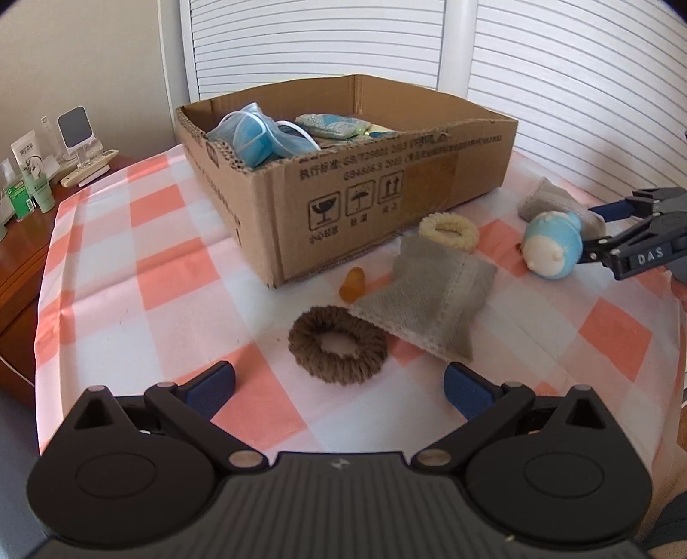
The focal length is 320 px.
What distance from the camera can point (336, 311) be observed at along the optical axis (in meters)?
0.16

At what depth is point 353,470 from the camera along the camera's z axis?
5.5 cm

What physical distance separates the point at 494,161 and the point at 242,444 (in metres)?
0.27

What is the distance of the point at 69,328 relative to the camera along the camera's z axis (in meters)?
0.15

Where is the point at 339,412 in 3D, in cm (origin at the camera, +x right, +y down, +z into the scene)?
(0.0, 5.6, 13.6)

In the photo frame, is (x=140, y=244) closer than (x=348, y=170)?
No

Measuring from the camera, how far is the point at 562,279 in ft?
0.64

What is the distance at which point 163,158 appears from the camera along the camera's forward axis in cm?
33.5

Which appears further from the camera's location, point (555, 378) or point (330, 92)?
point (330, 92)

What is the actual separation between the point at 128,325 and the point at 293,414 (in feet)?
0.38

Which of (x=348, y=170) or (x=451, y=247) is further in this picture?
(x=451, y=247)

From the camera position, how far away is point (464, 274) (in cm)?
16.3

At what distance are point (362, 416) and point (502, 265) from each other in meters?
0.14

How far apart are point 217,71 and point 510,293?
0.87m

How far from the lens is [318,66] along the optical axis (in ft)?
1.77

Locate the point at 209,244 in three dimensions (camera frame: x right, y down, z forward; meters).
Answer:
(-0.093, -0.030, 0.215)

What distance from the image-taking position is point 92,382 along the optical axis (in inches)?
5.26

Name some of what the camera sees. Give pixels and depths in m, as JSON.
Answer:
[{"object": "cardboard box", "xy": [387, 189], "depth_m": 0.183}]
